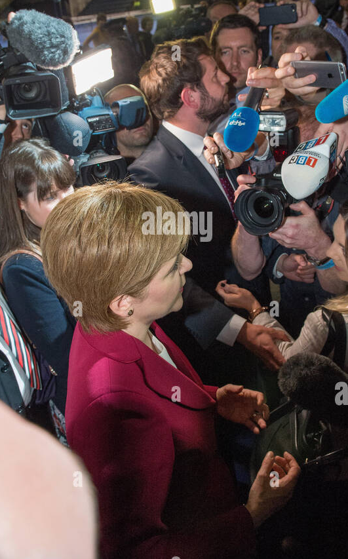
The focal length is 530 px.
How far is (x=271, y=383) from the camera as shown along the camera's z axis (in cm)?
182

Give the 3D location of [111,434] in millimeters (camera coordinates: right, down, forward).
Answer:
(-129, 317, 1098)

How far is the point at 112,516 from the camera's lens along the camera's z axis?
109cm

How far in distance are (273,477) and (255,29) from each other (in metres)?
2.47

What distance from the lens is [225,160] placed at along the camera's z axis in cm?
184

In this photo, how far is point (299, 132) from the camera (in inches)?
65.5

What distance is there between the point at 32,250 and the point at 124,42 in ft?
10.5

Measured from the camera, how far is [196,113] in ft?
6.56

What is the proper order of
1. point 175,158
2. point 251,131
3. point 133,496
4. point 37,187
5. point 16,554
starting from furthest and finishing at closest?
point 175,158 > point 37,187 > point 251,131 > point 133,496 > point 16,554

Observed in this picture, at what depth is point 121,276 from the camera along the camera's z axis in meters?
1.16

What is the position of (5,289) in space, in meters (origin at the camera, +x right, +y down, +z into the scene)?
(-0.52, 0.03, 1.63)

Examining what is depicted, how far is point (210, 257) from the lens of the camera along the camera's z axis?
2.03 metres

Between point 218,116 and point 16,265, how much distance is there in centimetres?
106

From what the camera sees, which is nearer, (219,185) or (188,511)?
(188,511)

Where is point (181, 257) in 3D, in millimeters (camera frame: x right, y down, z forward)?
(18, -54, 1281)

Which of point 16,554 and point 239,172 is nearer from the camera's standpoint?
point 16,554

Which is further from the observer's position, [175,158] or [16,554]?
[175,158]

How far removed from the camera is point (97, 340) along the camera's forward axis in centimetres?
121

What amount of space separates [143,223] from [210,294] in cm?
85

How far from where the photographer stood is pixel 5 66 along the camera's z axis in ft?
5.19

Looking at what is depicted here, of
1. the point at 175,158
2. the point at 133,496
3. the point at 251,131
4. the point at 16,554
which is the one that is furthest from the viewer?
the point at 175,158

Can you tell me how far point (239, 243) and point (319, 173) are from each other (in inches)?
23.4

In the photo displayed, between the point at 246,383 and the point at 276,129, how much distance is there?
89 cm
